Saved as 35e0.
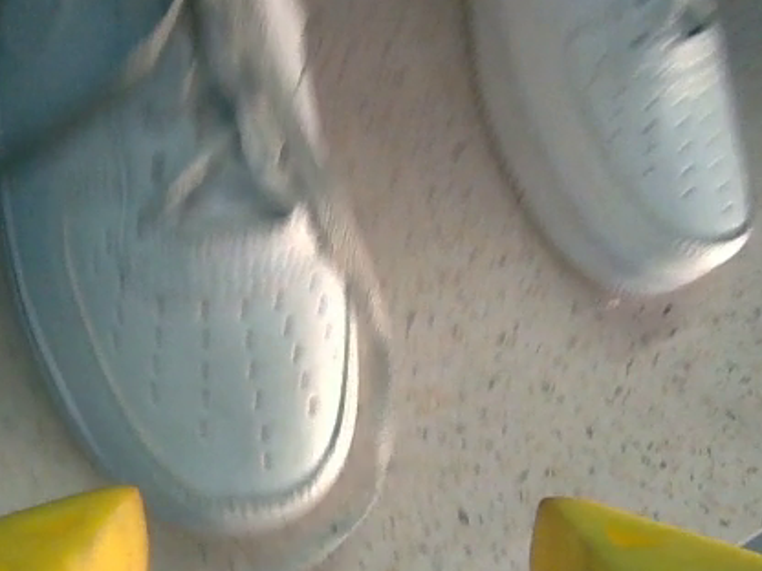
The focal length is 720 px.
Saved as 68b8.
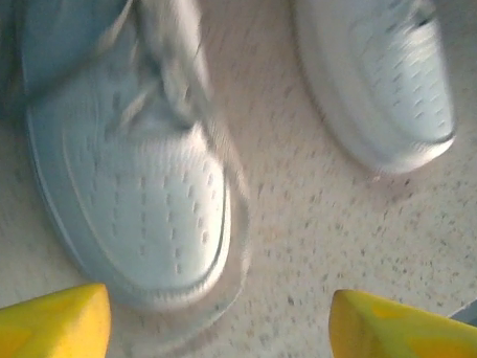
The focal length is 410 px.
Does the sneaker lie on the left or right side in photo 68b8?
Right
